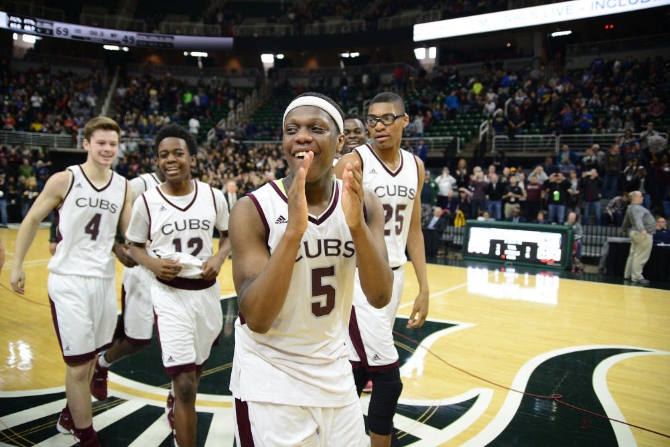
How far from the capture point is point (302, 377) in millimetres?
2002

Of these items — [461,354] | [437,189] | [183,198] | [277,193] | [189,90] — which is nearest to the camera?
[277,193]

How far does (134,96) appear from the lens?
28.2 metres

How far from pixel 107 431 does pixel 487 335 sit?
14.7ft

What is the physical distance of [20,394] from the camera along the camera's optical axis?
14.4 feet

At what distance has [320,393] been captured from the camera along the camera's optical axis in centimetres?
202

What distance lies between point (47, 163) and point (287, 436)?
855 inches

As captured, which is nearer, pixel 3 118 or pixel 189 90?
pixel 3 118

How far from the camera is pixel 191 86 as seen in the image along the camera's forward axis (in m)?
31.0

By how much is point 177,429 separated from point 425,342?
137 inches

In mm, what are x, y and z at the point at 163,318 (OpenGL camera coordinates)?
(-1204, -664, -3533)

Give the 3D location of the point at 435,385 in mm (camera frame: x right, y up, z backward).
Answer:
(943, -1524, -4750)

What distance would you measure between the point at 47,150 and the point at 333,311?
25.5m

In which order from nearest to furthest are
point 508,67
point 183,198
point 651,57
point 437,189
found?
point 183,198, point 437,189, point 651,57, point 508,67

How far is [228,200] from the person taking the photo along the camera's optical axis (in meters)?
12.8

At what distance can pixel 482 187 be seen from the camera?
45.4 ft

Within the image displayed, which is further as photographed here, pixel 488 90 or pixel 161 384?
pixel 488 90

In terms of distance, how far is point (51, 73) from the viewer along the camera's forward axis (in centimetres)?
2834

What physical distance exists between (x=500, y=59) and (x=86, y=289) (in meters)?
24.9

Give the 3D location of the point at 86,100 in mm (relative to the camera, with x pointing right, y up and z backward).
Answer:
(-13380, 6627, -27188)

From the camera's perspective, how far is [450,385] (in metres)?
4.75

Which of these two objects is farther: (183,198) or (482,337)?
(482,337)

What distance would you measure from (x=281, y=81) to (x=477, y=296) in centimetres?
2436
